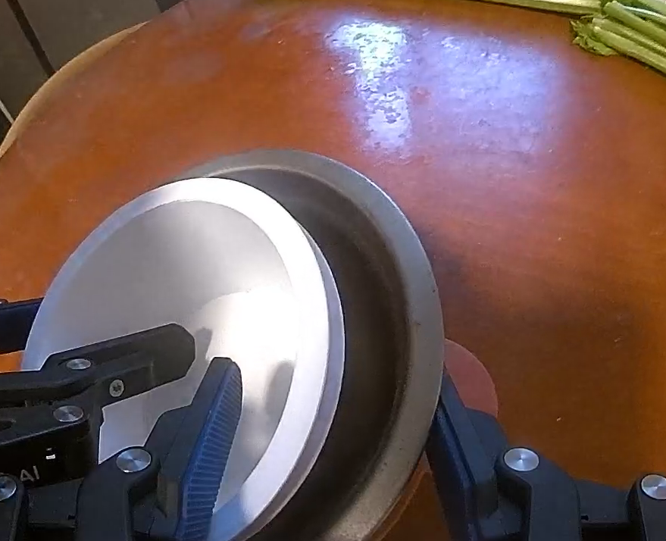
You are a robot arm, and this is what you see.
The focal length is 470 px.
From the camera's viewpoint, the farther of point (448, 242) and point (41, 380) is point (448, 242).
Point (379, 167) is at a depth of 0.26 meters.
Between point (303, 511) and point (267, 141), the more distant from the lens is point (267, 141).
A straight line from point (41, 380) to point (379, 167) would be 0.21 meters long.
